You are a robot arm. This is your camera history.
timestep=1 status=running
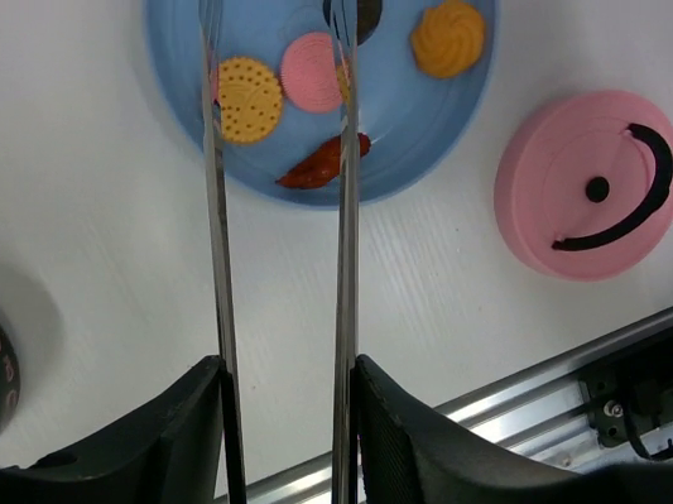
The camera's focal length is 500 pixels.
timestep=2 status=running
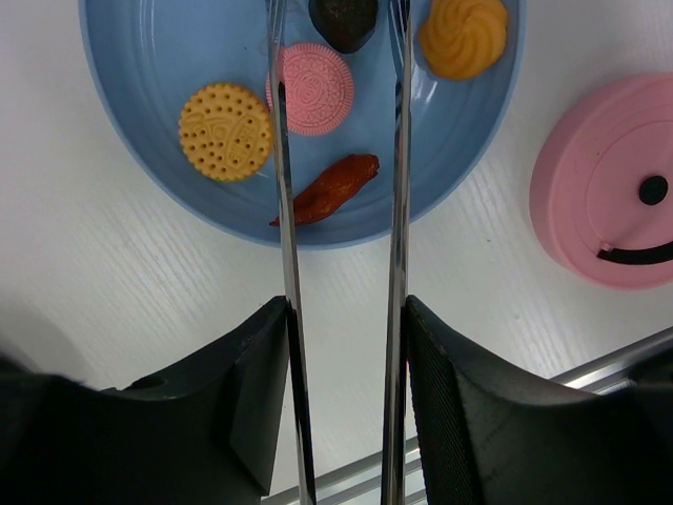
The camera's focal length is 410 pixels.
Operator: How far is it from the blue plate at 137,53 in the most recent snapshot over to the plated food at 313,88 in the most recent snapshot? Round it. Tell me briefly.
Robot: My estimate is 9 cm.
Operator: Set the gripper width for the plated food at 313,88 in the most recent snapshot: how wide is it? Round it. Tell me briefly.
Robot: I'd put it at 3 cm.
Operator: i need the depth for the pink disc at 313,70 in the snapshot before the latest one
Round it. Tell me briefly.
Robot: About 29 cm.
